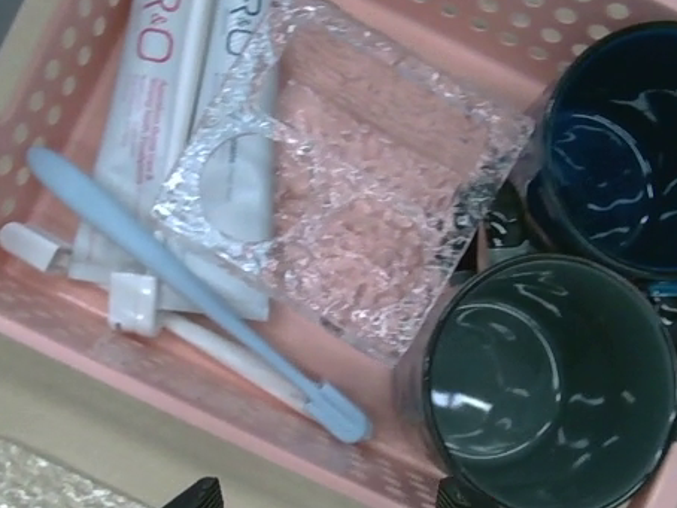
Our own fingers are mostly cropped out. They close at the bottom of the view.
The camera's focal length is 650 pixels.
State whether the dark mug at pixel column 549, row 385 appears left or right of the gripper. For the dark mug at pixel column 549, row 385, it's right.
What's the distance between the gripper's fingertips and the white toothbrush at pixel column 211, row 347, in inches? That's about 6.1 inches.
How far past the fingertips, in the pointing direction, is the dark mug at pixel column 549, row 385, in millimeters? About 111 millimeters along the axis.
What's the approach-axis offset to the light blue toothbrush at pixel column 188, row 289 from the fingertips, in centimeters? About 12.7 centimeters along the axis.
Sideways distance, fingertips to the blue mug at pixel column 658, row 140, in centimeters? 13.8 centimeters right, more or less.
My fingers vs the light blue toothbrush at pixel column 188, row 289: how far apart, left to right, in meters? Approximately 0.059 meters left.
